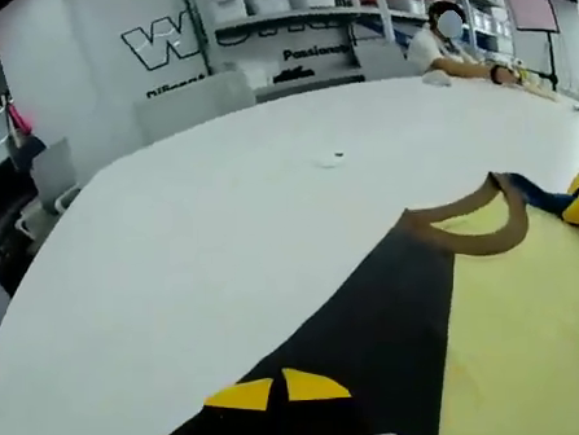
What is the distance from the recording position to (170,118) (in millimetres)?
875

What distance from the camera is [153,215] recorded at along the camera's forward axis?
0.985 feet

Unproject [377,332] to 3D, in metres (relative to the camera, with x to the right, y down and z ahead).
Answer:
(0.046, 0.057, 0.126)

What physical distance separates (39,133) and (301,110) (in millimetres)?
2281

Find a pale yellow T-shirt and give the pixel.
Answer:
(552, 330)

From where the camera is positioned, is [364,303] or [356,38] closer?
[364,303]

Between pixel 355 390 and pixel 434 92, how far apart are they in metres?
0.797

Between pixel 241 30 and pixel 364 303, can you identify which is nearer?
pixel 364 303

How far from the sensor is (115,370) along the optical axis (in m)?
0.128

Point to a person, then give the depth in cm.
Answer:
(450, 52), 109.0 cm

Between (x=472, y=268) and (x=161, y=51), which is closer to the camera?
(x=472, y=268)

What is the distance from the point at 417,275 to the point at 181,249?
0.189 meters

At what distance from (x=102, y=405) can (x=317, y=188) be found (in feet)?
0.831

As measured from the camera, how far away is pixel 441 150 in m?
0.301

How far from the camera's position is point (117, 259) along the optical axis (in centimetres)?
23.7

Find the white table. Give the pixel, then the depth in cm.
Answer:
[229,225], 24.3 cm

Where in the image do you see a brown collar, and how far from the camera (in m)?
[476, 220], 0.180 m

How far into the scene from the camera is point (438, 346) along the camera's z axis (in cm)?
11.0

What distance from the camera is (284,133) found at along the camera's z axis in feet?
1.504

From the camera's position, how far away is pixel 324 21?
229.0cm

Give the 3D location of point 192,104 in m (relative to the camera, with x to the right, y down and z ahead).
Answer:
(-0.338, -0.420, 0.894)
